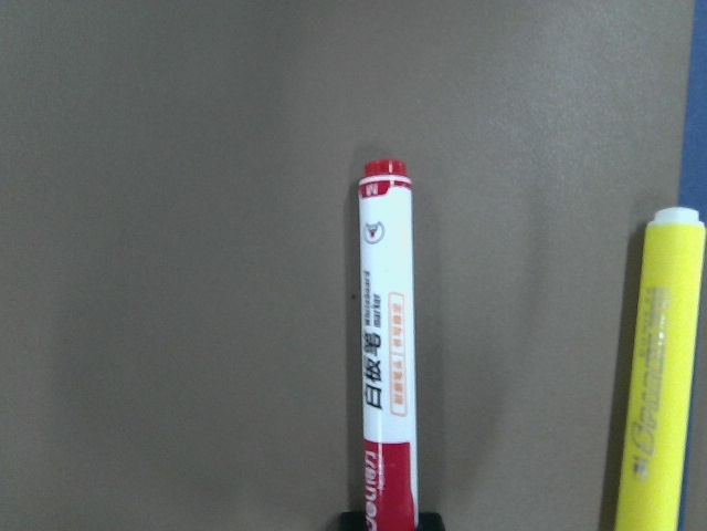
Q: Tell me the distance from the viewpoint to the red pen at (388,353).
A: Close to 13.7 centimeters.
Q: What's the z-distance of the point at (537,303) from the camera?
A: 16.0 centimeters or so.
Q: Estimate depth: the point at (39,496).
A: Depth: 15.3 centimeters.
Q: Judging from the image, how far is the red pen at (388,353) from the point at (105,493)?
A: About 9.6 centimeters apart.
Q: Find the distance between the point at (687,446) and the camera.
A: 15.5 centimeters, roughly.
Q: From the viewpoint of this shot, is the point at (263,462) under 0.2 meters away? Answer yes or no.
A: yes
